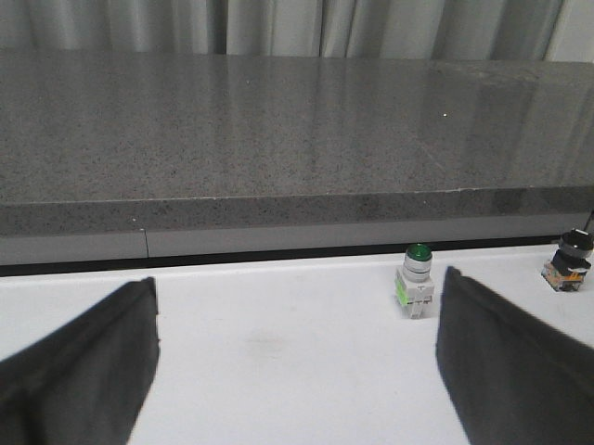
Roughly how far is point x=56, y=173 from point x=463, y=322 in the actual scene? Tell me briefly.
Answer:
Roughly 53.3 cm in a straight line.
Roughly how far is point x=48, y=300 from point x=100, y=179 in the actual scene? Tell me briefly.
Answer:
Roughly 14.1 cm in a straight line.
Roughly how far is point x=240, y=208 from point x=459, y=33 in the actual scene? Tell me briefly.
Answer:
Roughly 93.4 cm in a straight line.
Is point x=100, y=179 less than 120 cm out from the lens? True or false?
Answer:
True.
closer to camera: point x=240, y=208 or point x=459, y=33? Answer in a sentence.
Answer:
The closer one is point x=240, y=208.
what depth is point x=463, y=322 at
Answer in a sentence.
Answer:
It's roughly 9.9 cm from the lens.
